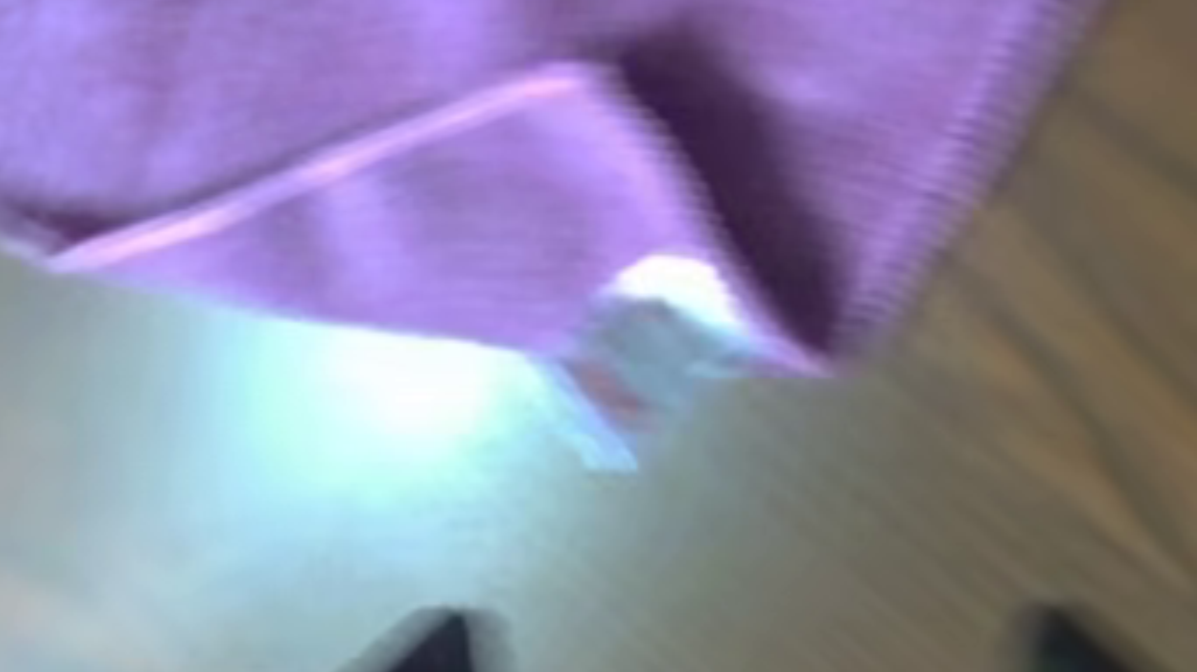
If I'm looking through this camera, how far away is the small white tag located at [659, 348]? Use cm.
About 20.7 centimeters from the camera.

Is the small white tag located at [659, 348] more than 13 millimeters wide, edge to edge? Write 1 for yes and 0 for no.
1

